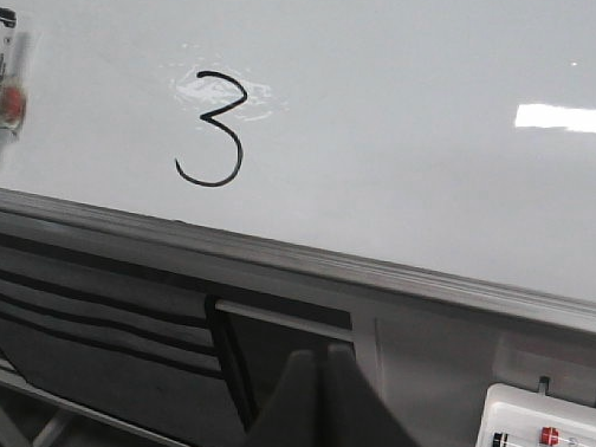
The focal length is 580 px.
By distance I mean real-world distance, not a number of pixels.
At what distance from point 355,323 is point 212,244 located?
129mm

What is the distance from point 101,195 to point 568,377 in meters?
0.376

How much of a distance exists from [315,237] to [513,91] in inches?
5.99

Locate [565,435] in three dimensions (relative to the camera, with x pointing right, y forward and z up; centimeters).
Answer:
(19.5, 41.5, -15.5)

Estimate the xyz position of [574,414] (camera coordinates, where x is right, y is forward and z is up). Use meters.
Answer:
(0.204, 0.421, -0.141)

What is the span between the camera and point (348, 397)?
0.298 ft

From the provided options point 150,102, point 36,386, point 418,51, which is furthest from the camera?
point 36,386

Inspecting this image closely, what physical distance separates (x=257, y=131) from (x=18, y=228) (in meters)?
0.274

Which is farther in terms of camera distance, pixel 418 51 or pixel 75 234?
pixel 75 234

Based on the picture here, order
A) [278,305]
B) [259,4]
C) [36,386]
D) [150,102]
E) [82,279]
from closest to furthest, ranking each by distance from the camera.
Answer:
[259,4] < [150,102] < [278,305] < [82,279] < [36,386]

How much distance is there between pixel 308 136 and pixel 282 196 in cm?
4.5

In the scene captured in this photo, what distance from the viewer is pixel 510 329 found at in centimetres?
34.9

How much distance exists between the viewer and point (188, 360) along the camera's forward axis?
595 mm

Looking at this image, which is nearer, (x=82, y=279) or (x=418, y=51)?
(x=418, y=51)

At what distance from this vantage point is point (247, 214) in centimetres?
40.9

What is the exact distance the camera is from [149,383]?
2.192 ft

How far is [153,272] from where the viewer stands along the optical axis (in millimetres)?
536

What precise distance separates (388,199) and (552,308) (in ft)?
0.378

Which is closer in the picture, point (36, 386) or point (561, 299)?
point (561, 299)

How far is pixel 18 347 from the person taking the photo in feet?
2.526

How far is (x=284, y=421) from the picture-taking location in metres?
0.085

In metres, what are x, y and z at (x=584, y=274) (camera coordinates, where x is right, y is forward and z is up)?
(0.161, 0.320, -0.029)

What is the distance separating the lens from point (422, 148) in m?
0.349
